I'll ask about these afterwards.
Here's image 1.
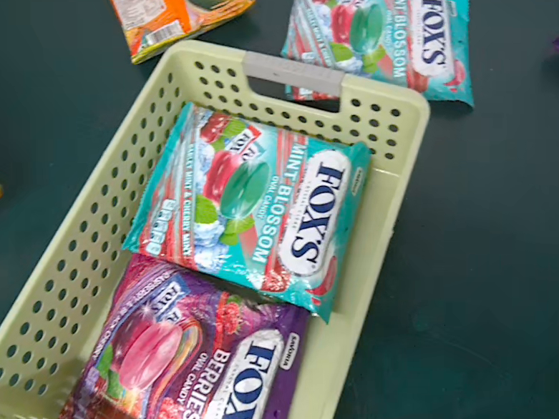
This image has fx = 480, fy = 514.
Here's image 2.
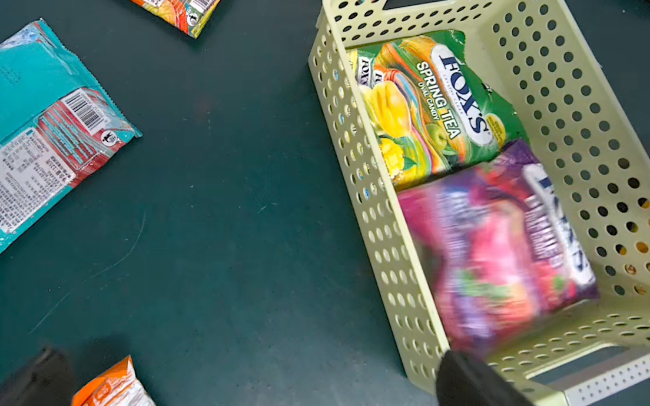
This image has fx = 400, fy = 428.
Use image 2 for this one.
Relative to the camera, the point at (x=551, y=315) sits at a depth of 34.9 centimetres.
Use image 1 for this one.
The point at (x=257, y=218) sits 36.4 centimetres from the camera.
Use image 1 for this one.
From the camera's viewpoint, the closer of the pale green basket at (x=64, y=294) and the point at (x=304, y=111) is the pale green basket at (x=64, y=294).
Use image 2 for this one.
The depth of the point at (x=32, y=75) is 26.3 centimetres.
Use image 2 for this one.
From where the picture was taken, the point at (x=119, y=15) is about 31.1 centimetres away.
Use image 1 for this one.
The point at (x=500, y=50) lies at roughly 46.1 centimetres from the camera.
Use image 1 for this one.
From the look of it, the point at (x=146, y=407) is 32.7 centimetres from the camera.
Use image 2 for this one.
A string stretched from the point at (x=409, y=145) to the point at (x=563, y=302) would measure 15.8 centimetres.
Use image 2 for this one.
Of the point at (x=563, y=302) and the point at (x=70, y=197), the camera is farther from the point at (x=563, y=302).
